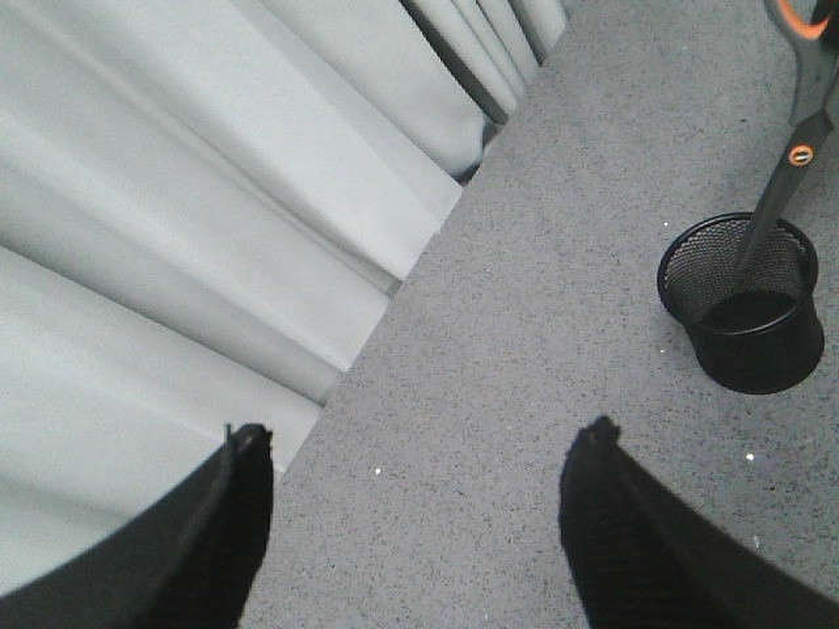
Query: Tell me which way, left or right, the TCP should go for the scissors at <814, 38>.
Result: right
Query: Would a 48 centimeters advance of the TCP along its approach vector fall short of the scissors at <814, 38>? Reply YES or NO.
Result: NO
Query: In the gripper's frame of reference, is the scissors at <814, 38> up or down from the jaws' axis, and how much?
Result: 7.5 centimeters up
